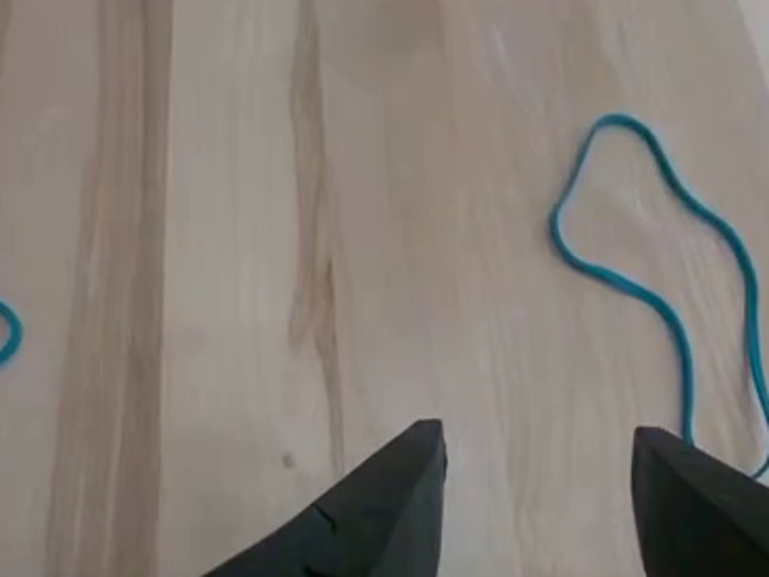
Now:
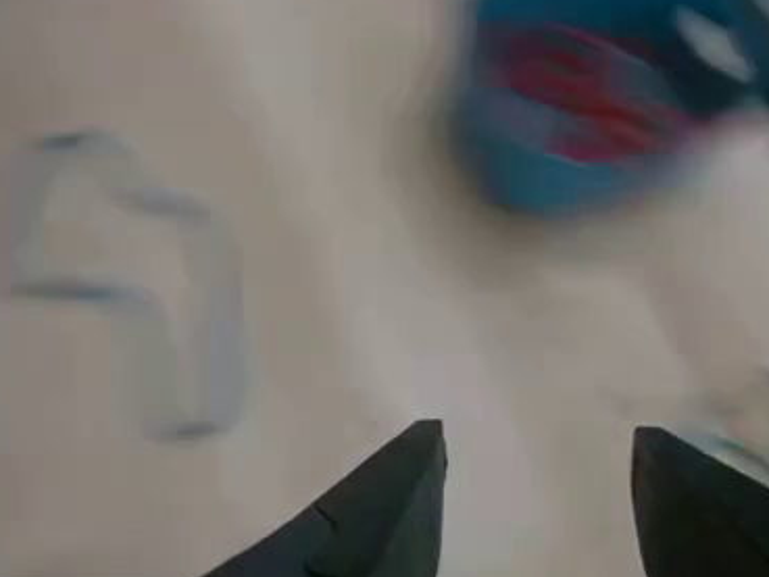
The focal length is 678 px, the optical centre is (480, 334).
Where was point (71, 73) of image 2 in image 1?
[623, 60]
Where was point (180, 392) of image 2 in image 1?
[706, 431]
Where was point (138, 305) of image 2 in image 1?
[671, 319]
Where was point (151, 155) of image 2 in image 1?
[689, 162]
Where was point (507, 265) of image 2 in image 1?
out of view
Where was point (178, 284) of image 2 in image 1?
[709, 308]
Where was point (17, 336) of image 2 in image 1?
[558, 317]
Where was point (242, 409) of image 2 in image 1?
[764, 470]
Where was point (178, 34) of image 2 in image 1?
[717, 47]
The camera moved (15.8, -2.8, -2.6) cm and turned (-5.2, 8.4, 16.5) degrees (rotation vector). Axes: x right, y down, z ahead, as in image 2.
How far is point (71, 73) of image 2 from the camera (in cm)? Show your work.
Same point in image 1: (623, 60)
Lens distortion: small
Without the rotation = (623, 60) rotated by (5.2, -8.4, -16.5) degrees = (432, -27)
Disparity in x = 432 - 71 = 361 px
Pixels from centre = 432 - 480 = -48 px
Depth = (focal length * move right - pixels from centre * move ahead) / disparity = (678 * 15.8 - (-48) * (-2.6)) / 361 = (10712.4 - 124.8) / 361 = 10587.6 / 361 = 29.3 cm
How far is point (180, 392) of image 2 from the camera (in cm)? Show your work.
Same point in image 1: (706, 431)
Lens distortion: small
Without the rotation = (706, 431) rotated by (5.2, -8.4, -16.5) degrees = (609, 316)
Disparity in x = 609 - 180 = 429 px
Pixels from centre = 609 - 480 = 129 px
Depth = (focal length * move right - pixels from centre * move ahead) / disparity = (678 * 15.8 - 129 * (-2.6)) / 429 = (10712.4 - (-335.4)) / 429 = 11047.8 / 429 = 25.8 cm
